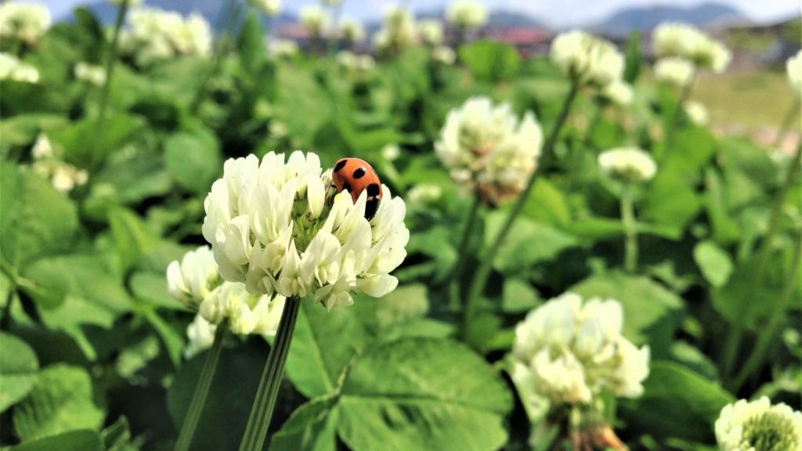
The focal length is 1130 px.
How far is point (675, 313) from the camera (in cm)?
21.3
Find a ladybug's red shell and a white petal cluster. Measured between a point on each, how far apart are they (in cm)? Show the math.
Ladybug's red shell: at (359, 182), depth ≈ 11.2 cm
White petal cluster: at (301, 231), depth ≈ 11.3 cm
Gap across the image ≈ 0.8 cm
Depth gap = 11.3 - 11.2 = 0.1 cm
Straight-line distance = √(gap across the image² + depth gap²) = √(0.8² + 0.1²) = 0.8 cm
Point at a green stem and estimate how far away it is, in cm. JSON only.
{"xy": [511, 218], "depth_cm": 20.7}
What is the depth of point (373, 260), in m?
0.113
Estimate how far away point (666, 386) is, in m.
0.184
